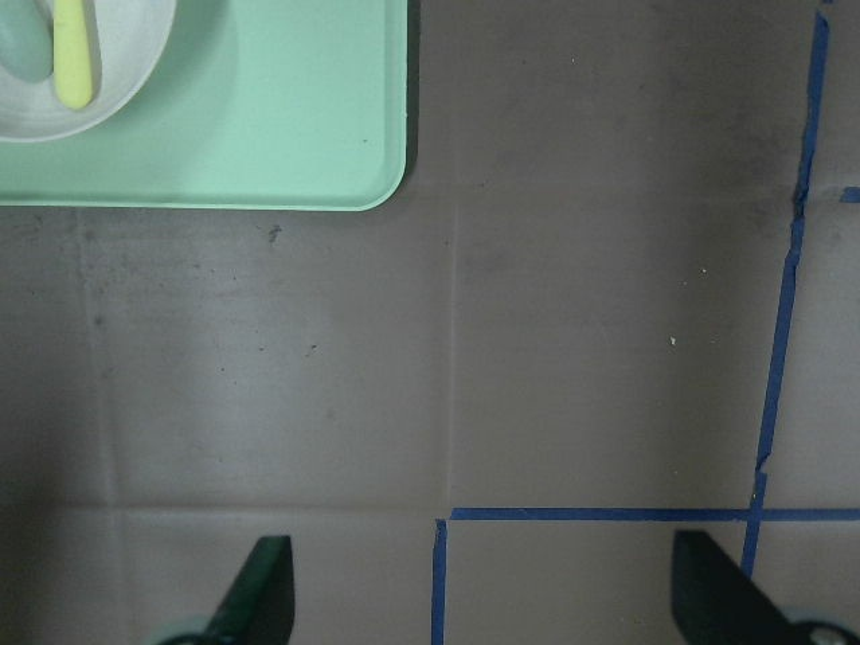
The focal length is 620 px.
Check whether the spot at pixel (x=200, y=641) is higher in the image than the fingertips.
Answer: no
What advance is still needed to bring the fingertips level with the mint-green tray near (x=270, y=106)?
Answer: 254mm
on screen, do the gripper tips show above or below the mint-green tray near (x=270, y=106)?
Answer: below
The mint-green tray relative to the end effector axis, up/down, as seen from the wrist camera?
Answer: up by 171mm
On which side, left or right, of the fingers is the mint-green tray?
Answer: left
